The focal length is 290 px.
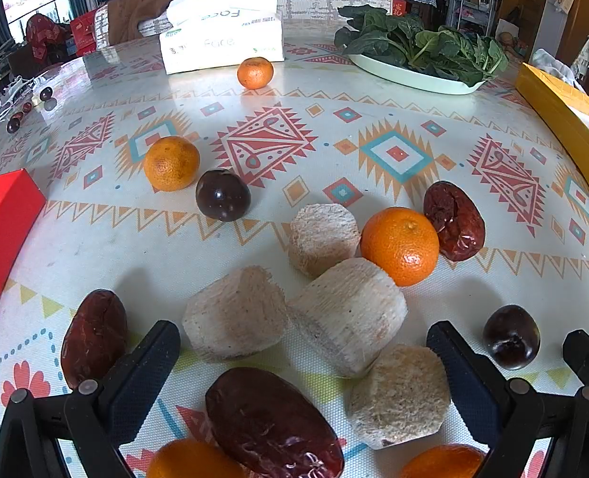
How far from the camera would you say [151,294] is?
0.126 meters

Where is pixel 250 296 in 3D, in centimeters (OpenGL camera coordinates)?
(-1.4, -1.8, -8.8)

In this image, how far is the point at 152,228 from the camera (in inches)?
5.88

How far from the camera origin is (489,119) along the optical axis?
0.220m

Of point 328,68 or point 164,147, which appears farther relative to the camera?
point 328,68

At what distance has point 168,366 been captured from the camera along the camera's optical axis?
96 millimetres

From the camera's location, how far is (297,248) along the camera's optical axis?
12.2 cm

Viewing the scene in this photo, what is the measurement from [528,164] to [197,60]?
34.6 cm

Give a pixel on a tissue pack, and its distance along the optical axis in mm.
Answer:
(222, 37), 250 mm

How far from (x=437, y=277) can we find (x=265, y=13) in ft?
1.032

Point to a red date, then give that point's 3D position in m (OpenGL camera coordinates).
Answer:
(275, 431), at (-0.006, -0.054, -0.069)

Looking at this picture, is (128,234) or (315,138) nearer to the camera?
(128,234)

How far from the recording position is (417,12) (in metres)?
2.084

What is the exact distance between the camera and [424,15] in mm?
2136

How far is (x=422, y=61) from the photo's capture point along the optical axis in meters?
0.235

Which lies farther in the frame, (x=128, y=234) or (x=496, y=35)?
(x=496, y=35)

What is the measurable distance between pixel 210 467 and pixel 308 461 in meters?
0.029

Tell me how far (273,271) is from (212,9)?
0.312 m

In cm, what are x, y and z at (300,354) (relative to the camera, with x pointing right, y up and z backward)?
(0.2, -4.6, -11.0)
